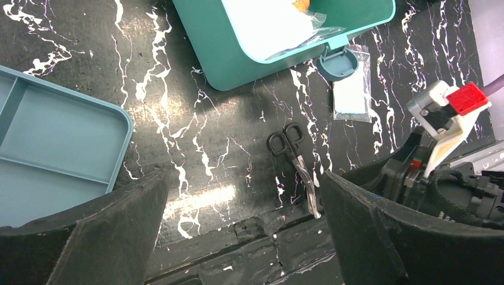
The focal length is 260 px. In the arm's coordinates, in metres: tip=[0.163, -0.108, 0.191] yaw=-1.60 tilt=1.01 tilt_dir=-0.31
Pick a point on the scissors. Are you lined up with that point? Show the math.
Scissors: pixel (284, 141)
Where the gripper would land, going straight down: (184, 169)
Error right in the image ≈ 0.140 m
Error up in the image ≈ 0.040 m
Image right, in the arm's axes = (cos(yaw), sin(yaw)) = (cos(-1.60), sin(-1.60)) = (-0.029, -1.000)
Image up, in the arm's axes = (-sin(yaw), cos(yaw)) = (1.000, -0.029)
Move = error right × image right + error up × image up = 0.140 × (-0.029, -1.000) + 0.040 × (1.000, -0.029) = (0.036, -0.141) m
New position = tip + move = (0.163, -0.108) + (0.036, -0.141) = (0.199, -0.249) m
Length of the move = √(0.036² + (-0.141)²) = 0.146 m
Lined up (within 0.02 m)? 0.146 ≥ 0.02, so no
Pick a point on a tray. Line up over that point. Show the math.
Tray: pixel (67, 130)
Where the gripper would land, going straight down: (184, 169)
Error right in the image ≈ -0.123 m
Error up in the image ≈ 0.040 m
Image right, in the arm's axes = (cos(yaw), sin(yaw)) = (cos(-1.60), sin(-1.60)) = (-0.029, -1.000)
Image up, in the arm's axes = (-sin(yaw), cos(yaw)) = (1.000, -0.029)
Move = error right × image right + error up × image up = -0.123 × (-0.029, -1.000) + 0.040 × (1.000, -0.029) = (0.044, 0.122) m
New position = tip + move = (0.163, -0.108) + (0.044, 0.122) = (0.207, 0.014) m
Length of the move = √(0.044² + 0.122²) = 0.130 m
Lined up to begin with (within 0.02 m)? 0.130 ≥ 0.02, so no
